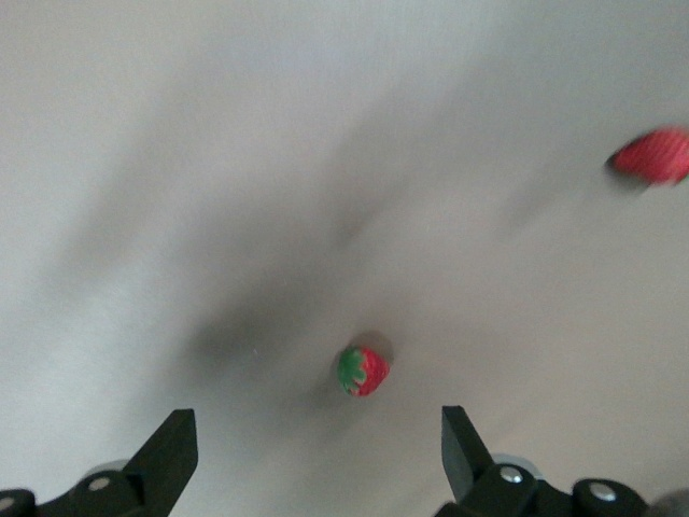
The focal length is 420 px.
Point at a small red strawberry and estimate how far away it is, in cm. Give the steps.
Pixel: (657, 156)
Endpoints: (648, 134), (648, 182)
Apparent size = 182 - 134 = 48 px
Actual size ≈ 2.6 cm
Distance from the camera = focal length * actual size / apparent size = 420 * 2.6 / 48 = 22.8 cm
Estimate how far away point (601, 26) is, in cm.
21.4
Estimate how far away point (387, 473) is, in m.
0.323
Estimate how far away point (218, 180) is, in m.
0.240
